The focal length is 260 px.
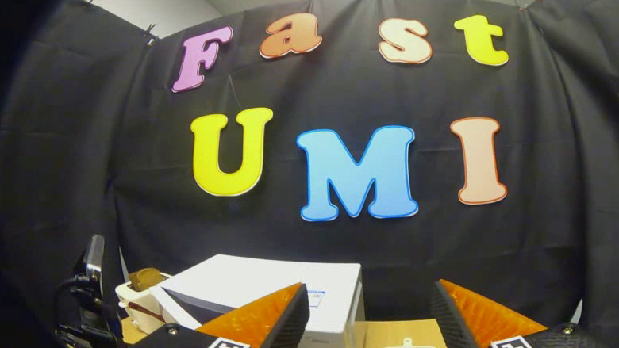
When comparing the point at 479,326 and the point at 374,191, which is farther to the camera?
the point at 374,191

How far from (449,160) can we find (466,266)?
36.6 centimetres

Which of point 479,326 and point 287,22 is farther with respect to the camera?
point 287,22

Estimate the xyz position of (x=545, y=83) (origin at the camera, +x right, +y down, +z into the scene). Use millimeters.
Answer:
(738, -359, 504)

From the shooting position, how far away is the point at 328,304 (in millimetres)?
375

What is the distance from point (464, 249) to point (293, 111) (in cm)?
69.2

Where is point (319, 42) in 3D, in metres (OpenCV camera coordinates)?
(0.007, -0.499, 0.749)

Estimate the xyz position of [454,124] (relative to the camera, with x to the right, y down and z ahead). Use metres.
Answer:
(0.408, -0.167, 0.630)

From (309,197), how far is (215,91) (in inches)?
21.19

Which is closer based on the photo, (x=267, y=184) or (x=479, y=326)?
(x=479, y=326)

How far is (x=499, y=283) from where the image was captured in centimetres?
54.9

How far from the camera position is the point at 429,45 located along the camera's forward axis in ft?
2.19

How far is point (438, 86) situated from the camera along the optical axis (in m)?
0.65

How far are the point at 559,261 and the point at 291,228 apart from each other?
2.860ft

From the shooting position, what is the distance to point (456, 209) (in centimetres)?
61.5

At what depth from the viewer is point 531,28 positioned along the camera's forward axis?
0.52m

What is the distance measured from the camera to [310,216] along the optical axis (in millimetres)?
721

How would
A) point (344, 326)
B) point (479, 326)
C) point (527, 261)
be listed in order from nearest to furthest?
point (479, 326) → point (344, 326) → point (527, 261)

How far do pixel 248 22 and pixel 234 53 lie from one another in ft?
0.58

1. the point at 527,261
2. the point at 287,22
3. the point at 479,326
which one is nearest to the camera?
the point at 479,326

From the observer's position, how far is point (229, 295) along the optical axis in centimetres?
41.4

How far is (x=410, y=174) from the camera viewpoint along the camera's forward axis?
658 millimetres

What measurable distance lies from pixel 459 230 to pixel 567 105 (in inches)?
23.69
